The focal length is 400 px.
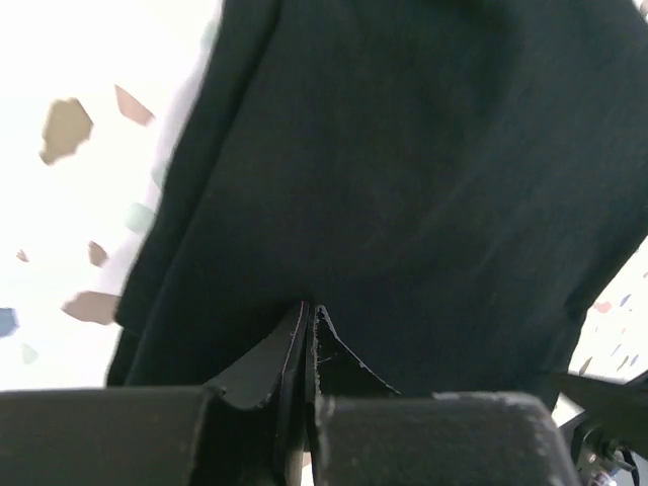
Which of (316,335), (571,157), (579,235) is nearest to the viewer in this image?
(316,335)

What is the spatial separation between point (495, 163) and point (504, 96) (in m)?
0.030

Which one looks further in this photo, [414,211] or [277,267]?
[414,211]

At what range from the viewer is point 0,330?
12.2cm

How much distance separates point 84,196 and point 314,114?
0.078 metres

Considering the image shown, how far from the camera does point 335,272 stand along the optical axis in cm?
16.3

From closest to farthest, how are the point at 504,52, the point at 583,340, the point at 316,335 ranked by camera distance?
the point at 316,335, the point at 504,52, the point at 583,340

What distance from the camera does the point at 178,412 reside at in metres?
0.032

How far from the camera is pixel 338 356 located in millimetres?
93

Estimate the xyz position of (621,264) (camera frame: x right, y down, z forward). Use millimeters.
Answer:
(209, 13, 281)

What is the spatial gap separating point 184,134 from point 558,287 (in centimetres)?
24.1

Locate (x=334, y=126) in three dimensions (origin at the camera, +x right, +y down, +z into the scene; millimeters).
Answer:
(1, -43, 143)

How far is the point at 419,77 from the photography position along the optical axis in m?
0.153

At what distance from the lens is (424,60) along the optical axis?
0.499 feet

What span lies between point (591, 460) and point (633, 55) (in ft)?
1.242

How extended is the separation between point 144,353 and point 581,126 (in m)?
0.236

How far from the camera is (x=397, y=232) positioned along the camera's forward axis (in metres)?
0.170

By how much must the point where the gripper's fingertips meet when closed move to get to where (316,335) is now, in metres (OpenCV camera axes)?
(0.004, 0.000, -0.040)

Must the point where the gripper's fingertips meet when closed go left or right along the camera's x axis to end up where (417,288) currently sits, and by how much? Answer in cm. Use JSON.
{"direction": "right", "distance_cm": 5.0}

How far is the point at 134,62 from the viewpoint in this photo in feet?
0.374

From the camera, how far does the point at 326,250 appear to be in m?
0.157

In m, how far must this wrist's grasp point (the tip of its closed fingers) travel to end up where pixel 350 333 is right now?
0.038

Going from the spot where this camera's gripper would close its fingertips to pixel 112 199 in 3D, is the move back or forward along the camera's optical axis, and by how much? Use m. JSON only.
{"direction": "back", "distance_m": 0.024}

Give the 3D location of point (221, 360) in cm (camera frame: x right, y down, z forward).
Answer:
(-4.3, 4.5, 15.3)

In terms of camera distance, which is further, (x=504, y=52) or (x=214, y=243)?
(x=504, y=52)

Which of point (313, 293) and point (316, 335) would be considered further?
point (313, 293)

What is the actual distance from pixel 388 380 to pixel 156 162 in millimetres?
150
